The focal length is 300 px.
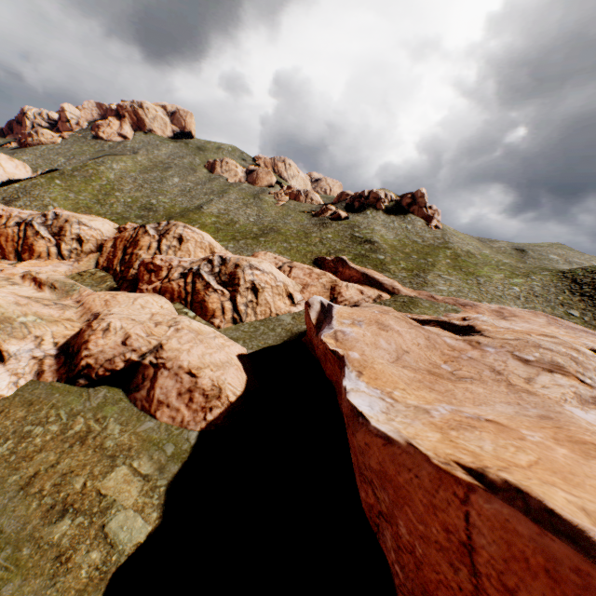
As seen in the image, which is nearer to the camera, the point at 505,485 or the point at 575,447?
the point at 505,485

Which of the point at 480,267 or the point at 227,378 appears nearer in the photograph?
the point at 227,378

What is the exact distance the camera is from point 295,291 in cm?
3725

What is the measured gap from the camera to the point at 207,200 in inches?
3061

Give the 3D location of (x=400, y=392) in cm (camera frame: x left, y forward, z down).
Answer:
(-449, 1299, 412)

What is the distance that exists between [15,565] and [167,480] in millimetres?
6007

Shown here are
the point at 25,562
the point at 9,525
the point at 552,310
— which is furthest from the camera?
the point at 552,310

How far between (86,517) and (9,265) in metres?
41.3

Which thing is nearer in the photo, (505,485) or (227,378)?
(505,485)

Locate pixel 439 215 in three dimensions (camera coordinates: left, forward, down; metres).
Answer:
(-35.36, 74.69, -20.66)

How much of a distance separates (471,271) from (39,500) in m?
55.6

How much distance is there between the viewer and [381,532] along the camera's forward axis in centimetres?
975

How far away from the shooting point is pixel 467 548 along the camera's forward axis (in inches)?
279

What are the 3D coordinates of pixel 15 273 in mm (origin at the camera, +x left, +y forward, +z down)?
(32128, 33875, -2805)

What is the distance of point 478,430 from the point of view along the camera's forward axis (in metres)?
10.1

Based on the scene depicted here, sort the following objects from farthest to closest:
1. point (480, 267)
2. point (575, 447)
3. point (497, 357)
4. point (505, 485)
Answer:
1. point (480, 267)
2. point (497, 357)
3. point (575, 447)
4. point (505, 485)

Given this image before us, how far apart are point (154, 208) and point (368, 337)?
68.0m

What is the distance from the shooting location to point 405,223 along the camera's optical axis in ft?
234

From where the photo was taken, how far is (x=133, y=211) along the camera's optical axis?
6762cm

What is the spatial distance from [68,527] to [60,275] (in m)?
34.5

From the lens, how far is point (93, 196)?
2731 inches

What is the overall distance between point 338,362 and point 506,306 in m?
30.7

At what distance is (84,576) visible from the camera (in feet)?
39.2
